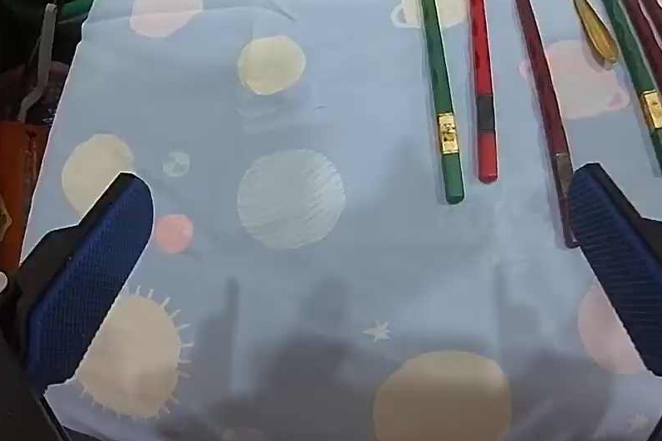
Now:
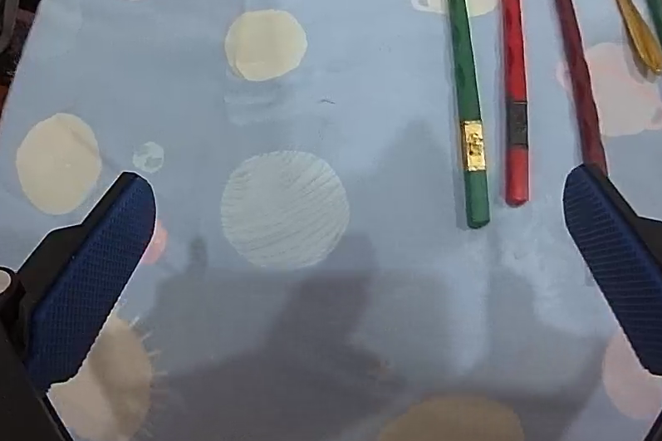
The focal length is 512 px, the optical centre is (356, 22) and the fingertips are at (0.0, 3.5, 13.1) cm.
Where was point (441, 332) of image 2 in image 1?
[428, 295]
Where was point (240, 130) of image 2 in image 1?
[251, 137]
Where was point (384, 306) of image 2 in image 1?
[377, 274]
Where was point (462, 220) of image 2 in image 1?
[441, 197]
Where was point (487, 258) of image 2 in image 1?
[464, 229]
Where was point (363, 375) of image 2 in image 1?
[362, 335]
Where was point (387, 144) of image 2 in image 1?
[375, 139]
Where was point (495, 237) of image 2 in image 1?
[470, 211]
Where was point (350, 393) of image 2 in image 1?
[350, 352]
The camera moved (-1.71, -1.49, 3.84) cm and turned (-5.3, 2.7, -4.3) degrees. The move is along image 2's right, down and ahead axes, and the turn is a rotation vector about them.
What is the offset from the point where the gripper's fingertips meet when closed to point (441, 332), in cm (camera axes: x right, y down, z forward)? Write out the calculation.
In image 1: (428, 295)
Lens distortion: too large to triangulate
Depth by eye ≈ 15.0 cm
Right of the camera ≈ 2.9 cm
Down from the camera ≈ 10.6 cm
From the fingertips = (right, down, depth) - fingertips = (2.9, 10.6, 15.0) - (0.0, 3.5, 13.1) = (2.9, 7.1, 1.9) cm
Between the fingers? no
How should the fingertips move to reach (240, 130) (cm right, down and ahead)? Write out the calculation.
In image 1: (251, 137)
Lens distortion: small
Corrected for the turn = (251, 137) rotated by (5.3, -2.7, 4.3) degrees = (221, 80)
Parallax in y = 80 - 130 = -50 px
Pixels from centre = 80 - 22 = 58 px
Depth = (focal length · move down - pixels from centre · move ahead) / parallax = (512 · (-1.49) - 58 · 3.84) / (-50) = (-762.88 - 222.72) / (-50) = -985.6 / (-50) = 19.7 cm
Right of the camera ≈ -4.6 cm
Down from the camera ≈ 4.3 cm
From the fingertips = (right, down, depth) - fingertips = (-4.6, 4.3, 19.7) - (0.0, 3.5, 13.1) = (-4.6, 0.8, 6.6) cm
Between the fingers? no
